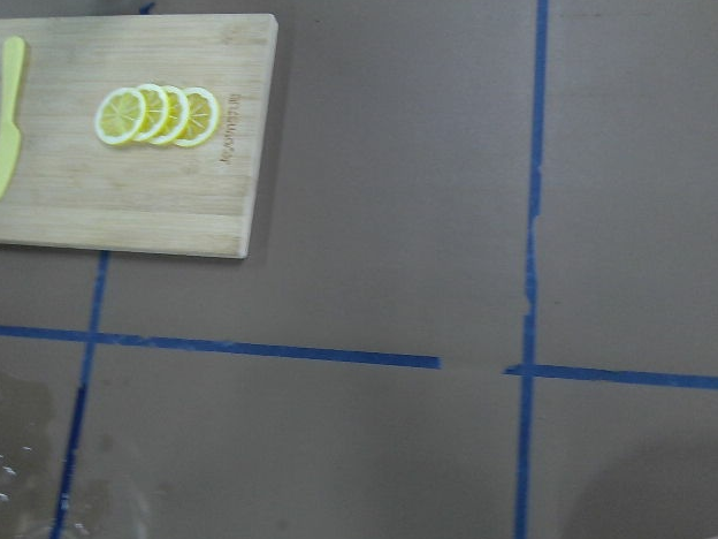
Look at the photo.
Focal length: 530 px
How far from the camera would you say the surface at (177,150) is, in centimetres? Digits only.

50.4

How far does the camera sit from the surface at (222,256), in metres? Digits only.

0.487

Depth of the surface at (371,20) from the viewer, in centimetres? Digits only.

52.0

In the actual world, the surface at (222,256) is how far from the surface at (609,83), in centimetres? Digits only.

38.2

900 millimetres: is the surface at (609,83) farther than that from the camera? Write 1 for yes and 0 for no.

0

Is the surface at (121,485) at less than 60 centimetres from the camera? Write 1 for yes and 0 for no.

1

